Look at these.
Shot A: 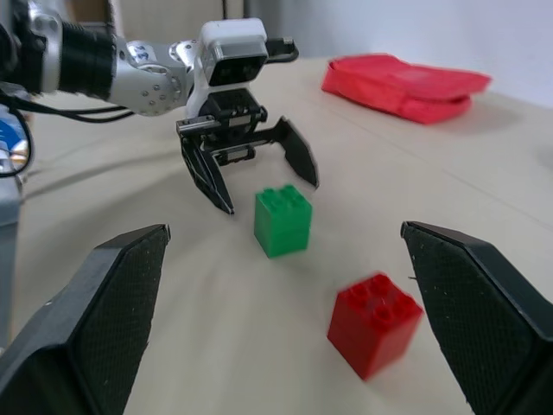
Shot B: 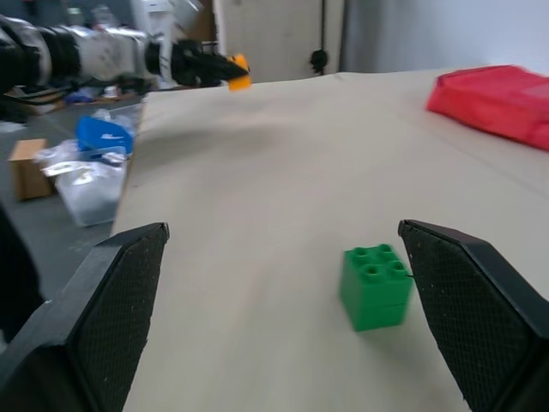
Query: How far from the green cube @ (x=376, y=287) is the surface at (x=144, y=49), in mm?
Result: 412mm
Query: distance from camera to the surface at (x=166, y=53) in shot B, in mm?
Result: 429mm
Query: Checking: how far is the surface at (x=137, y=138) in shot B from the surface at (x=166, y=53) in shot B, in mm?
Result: 115mm
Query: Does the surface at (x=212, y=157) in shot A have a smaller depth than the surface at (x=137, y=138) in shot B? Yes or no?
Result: yes
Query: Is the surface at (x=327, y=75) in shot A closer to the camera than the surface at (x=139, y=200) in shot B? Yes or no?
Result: no
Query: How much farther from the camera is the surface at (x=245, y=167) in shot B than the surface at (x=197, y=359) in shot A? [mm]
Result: 206mm
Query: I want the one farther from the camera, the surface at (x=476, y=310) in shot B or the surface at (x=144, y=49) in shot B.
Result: the surface at (x=144, y=49) in shot B
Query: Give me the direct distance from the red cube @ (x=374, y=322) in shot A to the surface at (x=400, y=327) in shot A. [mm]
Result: 13mm
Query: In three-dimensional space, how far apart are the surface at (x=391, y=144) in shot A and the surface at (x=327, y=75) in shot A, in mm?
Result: 237mm
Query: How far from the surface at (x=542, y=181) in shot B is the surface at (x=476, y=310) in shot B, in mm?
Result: 354mm
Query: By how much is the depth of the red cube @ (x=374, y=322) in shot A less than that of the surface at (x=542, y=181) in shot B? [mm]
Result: 179mm
